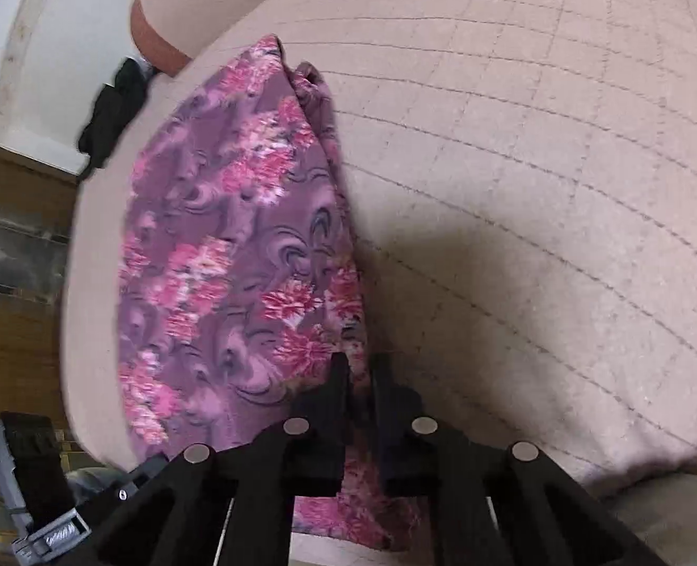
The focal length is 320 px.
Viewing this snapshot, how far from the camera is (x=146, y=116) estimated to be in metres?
0.493

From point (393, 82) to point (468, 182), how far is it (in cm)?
8.9

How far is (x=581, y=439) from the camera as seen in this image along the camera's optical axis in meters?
0.088

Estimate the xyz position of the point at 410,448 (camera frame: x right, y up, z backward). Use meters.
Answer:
(0.015, -0.040, -0.070)

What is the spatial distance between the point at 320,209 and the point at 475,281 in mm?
74

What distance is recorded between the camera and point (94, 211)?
55.4 cm

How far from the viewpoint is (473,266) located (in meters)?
0.125

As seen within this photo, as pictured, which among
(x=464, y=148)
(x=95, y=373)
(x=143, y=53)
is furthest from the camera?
(x=143, y=53)

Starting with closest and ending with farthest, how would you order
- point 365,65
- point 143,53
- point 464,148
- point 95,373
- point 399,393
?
point 399,393 < point 464,148 < point 365,65 < point 95,373 < point 143,53

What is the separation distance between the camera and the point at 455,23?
15.2cm

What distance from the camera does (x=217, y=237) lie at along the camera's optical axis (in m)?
0.170

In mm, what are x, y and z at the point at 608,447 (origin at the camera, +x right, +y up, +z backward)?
(97, -63, -80)

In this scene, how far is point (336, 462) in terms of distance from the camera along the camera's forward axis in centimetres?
6.7

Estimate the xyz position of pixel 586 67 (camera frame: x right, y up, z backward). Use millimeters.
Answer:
(121, 110, -104)

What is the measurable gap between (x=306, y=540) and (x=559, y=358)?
0.545 feet

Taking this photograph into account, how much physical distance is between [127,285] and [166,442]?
0.137 metres

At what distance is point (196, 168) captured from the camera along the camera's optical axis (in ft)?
0.637

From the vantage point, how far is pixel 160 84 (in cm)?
52.5

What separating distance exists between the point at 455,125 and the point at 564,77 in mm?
67

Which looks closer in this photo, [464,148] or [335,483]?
[335,483]

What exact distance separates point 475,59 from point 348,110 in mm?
84

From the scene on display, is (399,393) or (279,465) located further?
(399,393)

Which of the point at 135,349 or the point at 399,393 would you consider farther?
the point at 135,349
